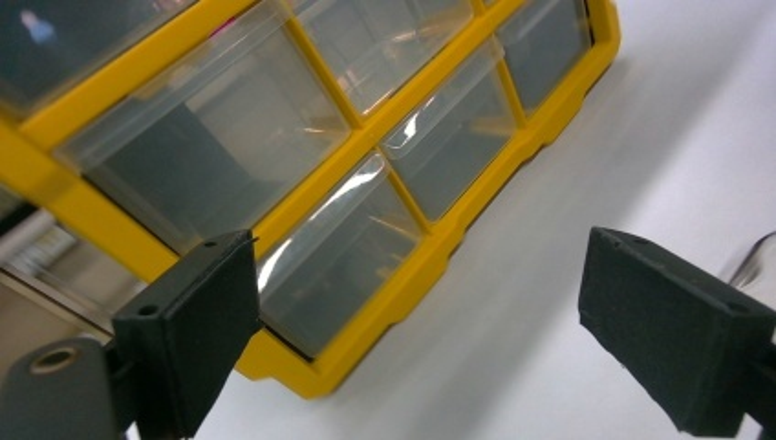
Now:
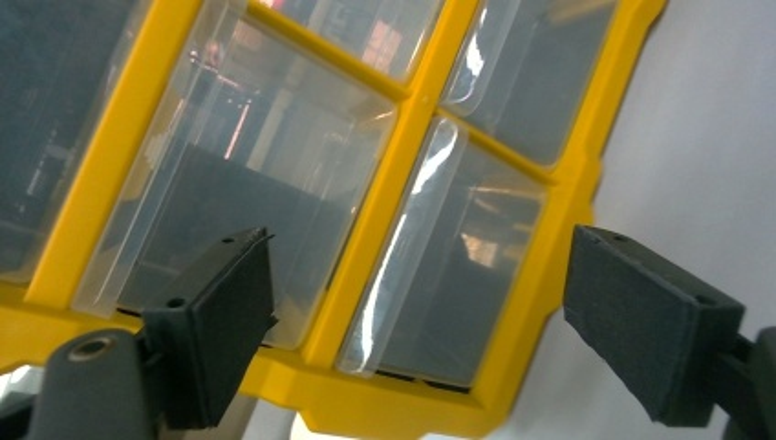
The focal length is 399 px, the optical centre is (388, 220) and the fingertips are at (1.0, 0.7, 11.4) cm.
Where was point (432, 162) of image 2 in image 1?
[359, 178]
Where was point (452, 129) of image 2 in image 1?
[381, 163]
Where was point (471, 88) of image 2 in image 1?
[403, 143]
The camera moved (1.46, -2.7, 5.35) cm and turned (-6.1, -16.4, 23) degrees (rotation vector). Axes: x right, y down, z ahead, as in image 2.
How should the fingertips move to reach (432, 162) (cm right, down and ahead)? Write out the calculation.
In image 1: (359, 178)
Lens distortion: small
Without the rotation = (359, 178) rotated by (6.1, 16.4, -23) degrees = (449, 126)
Parallax in y = 126 - 162 = -36 px
Pixels from centre = 126 - 220 = -94 px
Depth = (focal length * move down - pixels from centre * move ahead) / parallax = (399 * (-2.7) - (-94) * 5.35) / (-36) = (-1077.3 - (-502.9)) / (-36) = -574.4 / (-36) = 16.0 cm
Right of the camera = (x - centre x) * depth / focal length = (432 - 388) * 16.0 / 399 = 1.8 cm
Down from the camera = (y - centre y) * depth / focal length = (162 - 220) * 16.0 / 399 = -2.3 cm
Offset = (right, down, depth) - fingertips = (1.8, -2.3, 16.0) - (1.0, 0.7, 11.4) = (0.8, -3.0, 4.6) cm
If I closed now, would that point be between the fingertips? no
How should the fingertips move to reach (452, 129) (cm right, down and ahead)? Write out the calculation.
In image 1: (381, 163)
Lens distortion: small
Without the rotation = (381, 163) rotated by (6.1, 16.4, -23) degrees = (464, 102)
Parallax in y = 102 - 129 = -27 px
Pixels from centre = 102 - 220 = -118 px
Depth = (focal length * move down - pixels from centre * move ahead) / parallax = (399 * (-2.7) - (-118) * 5.35) / (-27) = (-1077.3 - (-631.3)) / (-27) = -446 / (-27) = 16.5 cm
Right of the camera = (x - centre x) * depth / focal length = (452 - 388) * 16.5 / 399 = 2.6 cm
Down from the camera = (y - centre y) * depth / focal length = (129 - 220) * 16.5 / 399 = -3.8 cm
Offset = (right, down, depth) - fingertips = (2.6, -3.8, 16.5) - (1.0, 0.7, 11.4) = (1.6, -4.5, 5.1) cm
If I closed now, would that point be between the fingertips? no
